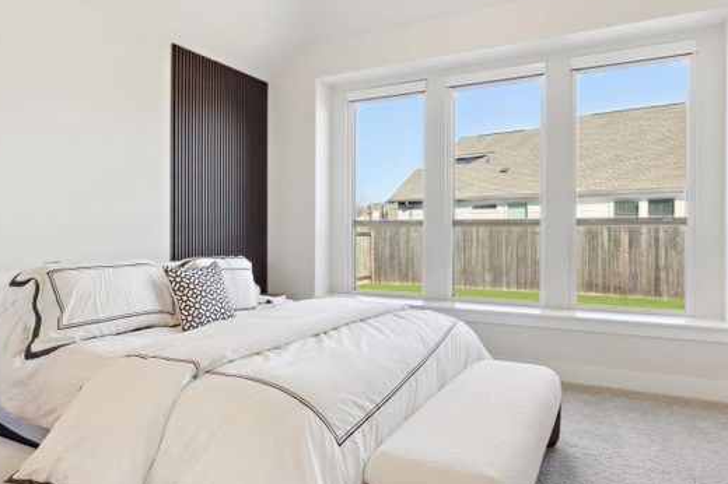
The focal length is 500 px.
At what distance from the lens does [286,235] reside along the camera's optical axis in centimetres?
466

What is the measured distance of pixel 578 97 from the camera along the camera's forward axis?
3814 millimetres

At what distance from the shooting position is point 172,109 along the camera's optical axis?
3.72 metres

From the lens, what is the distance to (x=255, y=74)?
450 cm

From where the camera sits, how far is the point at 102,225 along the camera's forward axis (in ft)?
10.6

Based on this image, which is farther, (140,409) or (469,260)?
(469,260)

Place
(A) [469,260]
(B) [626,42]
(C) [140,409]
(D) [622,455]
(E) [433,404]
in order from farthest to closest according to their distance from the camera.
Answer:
1. (A) [469,260]
2. (B) [626,42]
3. (D) [622,455]
4. (E) [433,404]
5. (C) [140,409]

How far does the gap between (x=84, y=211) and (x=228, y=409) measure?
2275mm

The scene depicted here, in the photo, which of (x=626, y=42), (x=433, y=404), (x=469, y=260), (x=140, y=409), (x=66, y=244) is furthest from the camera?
(x=469, y=260)

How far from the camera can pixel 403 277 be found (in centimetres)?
458

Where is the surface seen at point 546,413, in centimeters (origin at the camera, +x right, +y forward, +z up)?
(70, 192, -66)

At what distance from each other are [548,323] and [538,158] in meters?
1.30

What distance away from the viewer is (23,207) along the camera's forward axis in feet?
9.25

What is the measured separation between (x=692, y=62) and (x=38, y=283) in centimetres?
420

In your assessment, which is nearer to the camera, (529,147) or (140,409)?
(140,409)

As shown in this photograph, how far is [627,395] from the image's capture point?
10.8ft

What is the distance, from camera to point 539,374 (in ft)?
7.44

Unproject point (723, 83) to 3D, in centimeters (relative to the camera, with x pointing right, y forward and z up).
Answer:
(241, 336, 107)

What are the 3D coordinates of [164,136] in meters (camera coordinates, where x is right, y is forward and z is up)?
(-1.46, 3.66, 0.78)

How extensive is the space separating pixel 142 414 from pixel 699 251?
3.58 meters

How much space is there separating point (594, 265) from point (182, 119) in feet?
10.9

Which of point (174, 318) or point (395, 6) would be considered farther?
point (395, 6)

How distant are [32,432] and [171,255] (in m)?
1.81
